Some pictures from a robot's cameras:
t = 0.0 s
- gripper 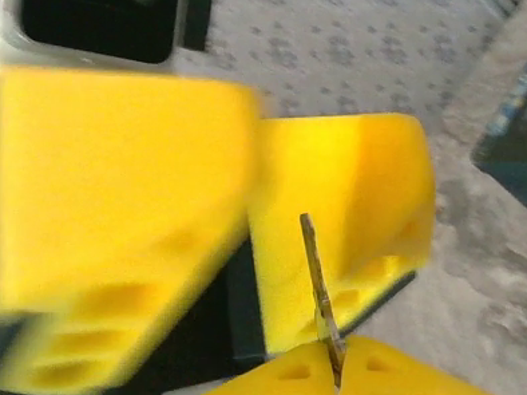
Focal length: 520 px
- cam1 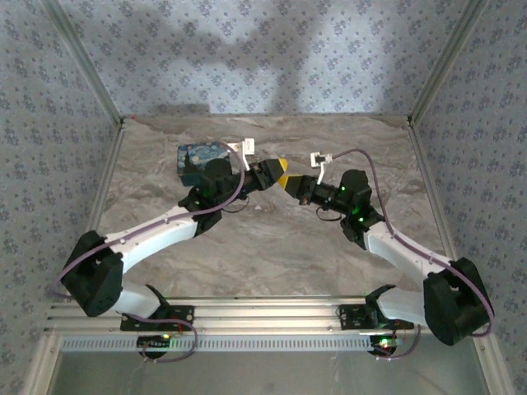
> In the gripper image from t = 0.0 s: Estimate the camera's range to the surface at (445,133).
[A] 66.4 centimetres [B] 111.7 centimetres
A
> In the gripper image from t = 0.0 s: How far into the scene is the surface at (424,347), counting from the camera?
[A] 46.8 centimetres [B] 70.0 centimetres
A
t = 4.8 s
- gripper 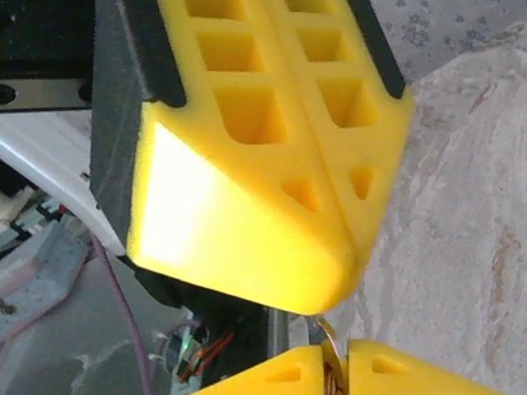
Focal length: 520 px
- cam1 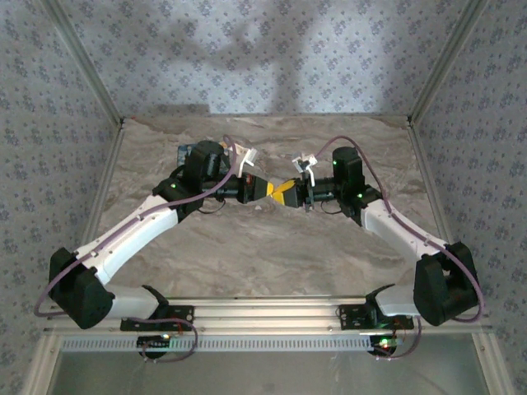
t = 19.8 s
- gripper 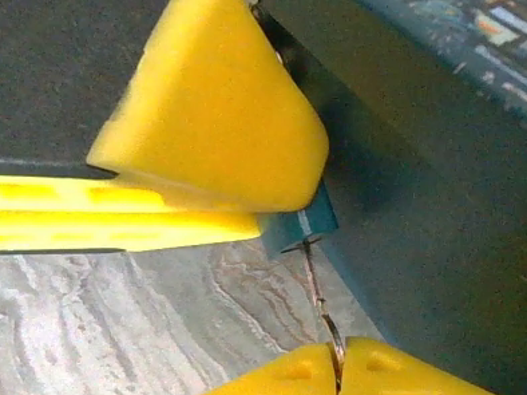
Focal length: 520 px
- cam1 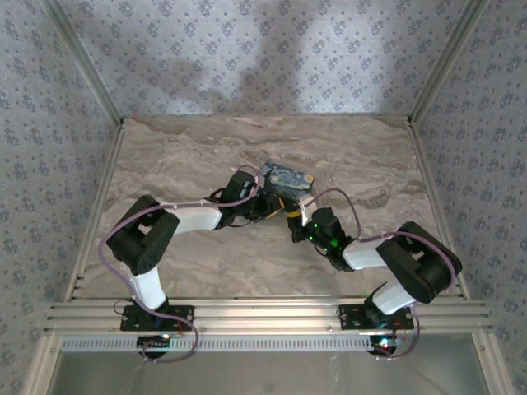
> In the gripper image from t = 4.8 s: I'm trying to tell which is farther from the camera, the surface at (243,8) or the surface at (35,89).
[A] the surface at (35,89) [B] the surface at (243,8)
A
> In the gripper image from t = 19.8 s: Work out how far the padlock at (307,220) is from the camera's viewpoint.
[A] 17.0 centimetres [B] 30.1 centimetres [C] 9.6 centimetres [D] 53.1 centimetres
C
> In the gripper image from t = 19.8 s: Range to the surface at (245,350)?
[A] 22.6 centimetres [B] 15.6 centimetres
B
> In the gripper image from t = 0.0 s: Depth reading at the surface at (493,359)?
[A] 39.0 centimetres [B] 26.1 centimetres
A
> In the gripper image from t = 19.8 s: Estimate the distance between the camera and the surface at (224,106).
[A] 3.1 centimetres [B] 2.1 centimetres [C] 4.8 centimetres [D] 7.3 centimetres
D
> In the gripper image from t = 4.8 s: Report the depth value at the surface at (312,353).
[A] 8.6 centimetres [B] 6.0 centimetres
A
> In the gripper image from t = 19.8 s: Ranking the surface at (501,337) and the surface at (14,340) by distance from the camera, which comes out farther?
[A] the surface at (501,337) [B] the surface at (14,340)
B
